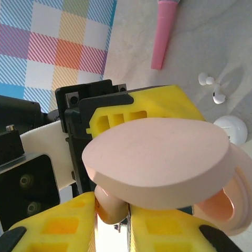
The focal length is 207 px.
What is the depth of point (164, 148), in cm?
6.6
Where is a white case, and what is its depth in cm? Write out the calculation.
Position in the image: (232, 128)
Endpoints: (222, 116), (245, 141)
Size in the image = √((245 − 222)² + (141 − 116)²) = 34 px
Actual size ≈ 4.4 cm
Distance = focal length × actual size / size in the image = 207 × 4.4 / 34 = 26.8 cm
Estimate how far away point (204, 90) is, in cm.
34.8
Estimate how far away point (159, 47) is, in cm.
43.3
